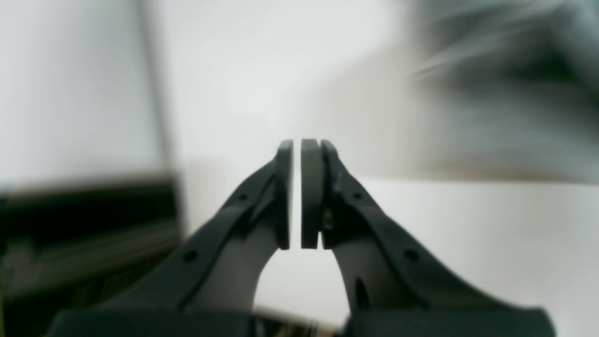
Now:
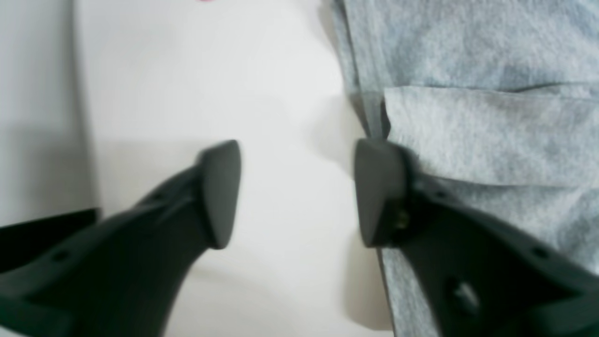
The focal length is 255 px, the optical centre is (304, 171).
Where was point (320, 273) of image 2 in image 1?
[411, 188]
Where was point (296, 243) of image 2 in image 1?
[382, 155]
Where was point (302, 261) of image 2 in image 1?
[388, 176]
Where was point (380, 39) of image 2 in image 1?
out of view
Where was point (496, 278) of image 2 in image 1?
on the gripper
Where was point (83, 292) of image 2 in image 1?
on the gripper
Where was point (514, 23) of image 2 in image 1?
out of view
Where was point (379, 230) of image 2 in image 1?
on the gripper
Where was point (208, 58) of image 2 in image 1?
out of view
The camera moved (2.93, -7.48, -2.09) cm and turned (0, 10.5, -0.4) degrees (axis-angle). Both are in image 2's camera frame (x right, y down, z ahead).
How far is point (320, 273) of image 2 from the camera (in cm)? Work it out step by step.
Match in image 1: (411, 188)
Lens distortion: small
Without the rotation = (411, 188) rotated by (0, -10.5, 0.4) degrees = (359, 188)
Parallax in y = 188 - 273 = -85 px
Pixels from centre = 188 - 171 = 17 px
Depth = (focal length × move down - pixels from centre × move ahead) / parallax = (255 × (-7.48) - 17 × (-2.09)) / (-85) = (-1907.4 - (-35.53)) / (-85) = -1871.87 / (-85) = 22.0 cm
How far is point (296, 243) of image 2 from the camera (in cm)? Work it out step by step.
Match in image 1: (382, 155)
Lens distortion: small
Without the rotation = (382, 155) rotated by (0, -10.5, 0.4) degrees = (333, 156)
Parallax in y = 156 - 243 = -87 px
Pixels from centre = 156 - 171 = -15 px
Depth = (focal length × move down - pixels from centre × move ahead) / parallax = (255 × (-7.48) - (-15) × (-2.09)) / (-87) = (-1907.4 - 31.35) / (-87) = -1938.75 / (-87) = 22.3 cm
